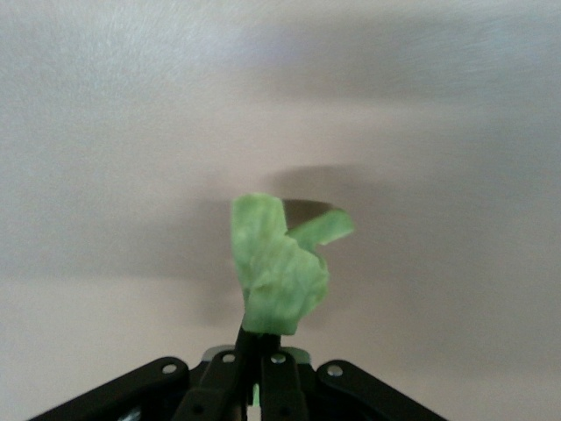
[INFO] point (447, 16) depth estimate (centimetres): 14.8
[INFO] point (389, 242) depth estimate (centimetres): 19.8
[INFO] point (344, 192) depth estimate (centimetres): 18.5
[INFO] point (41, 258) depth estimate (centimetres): 20.8
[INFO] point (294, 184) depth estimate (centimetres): 18.3
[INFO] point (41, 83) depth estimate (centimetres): 16.3
